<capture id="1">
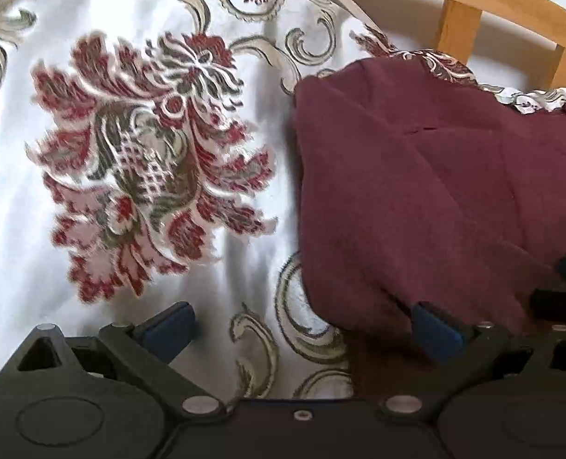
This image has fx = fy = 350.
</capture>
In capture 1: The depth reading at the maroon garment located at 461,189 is 22 cm.
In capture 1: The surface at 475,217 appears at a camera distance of 21 cm.
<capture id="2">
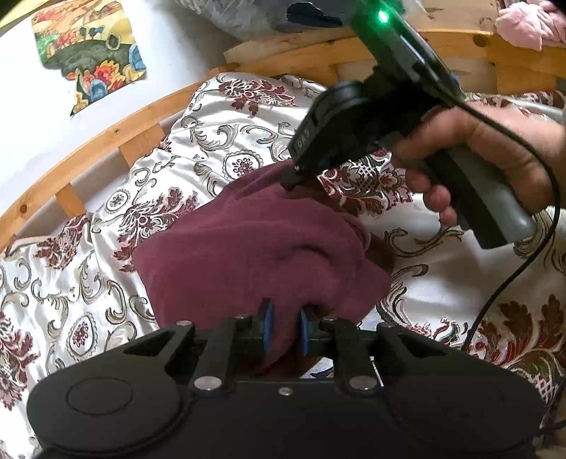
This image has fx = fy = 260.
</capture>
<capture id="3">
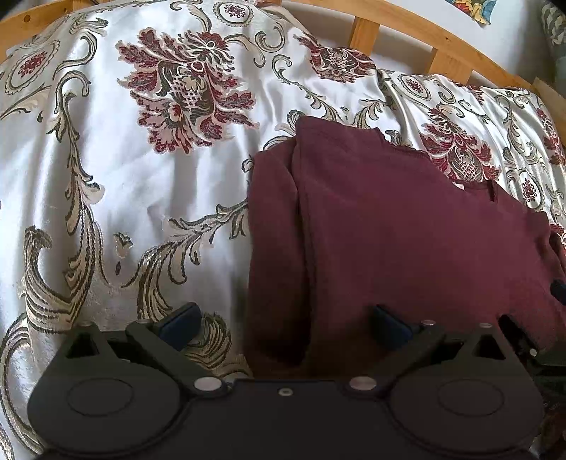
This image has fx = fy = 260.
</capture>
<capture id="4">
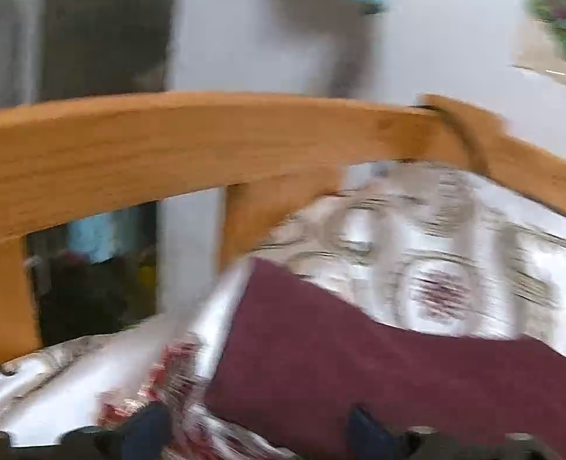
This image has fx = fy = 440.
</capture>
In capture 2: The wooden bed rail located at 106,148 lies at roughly 47 cm from the camera.
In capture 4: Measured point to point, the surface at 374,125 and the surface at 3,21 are 153 cm apart.
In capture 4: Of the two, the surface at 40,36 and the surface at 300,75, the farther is the surface at 40,36.
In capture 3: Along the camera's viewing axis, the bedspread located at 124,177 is 15 cm out.
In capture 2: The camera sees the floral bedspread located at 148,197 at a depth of 43 cm.
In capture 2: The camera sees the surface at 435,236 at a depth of 22 cm.
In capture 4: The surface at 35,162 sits 19 cm from the camera.
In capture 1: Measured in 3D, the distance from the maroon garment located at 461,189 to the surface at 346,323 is 13 cm.
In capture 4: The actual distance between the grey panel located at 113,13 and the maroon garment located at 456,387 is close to 119 cm.
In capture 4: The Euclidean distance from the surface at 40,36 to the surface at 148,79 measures 73 cm.
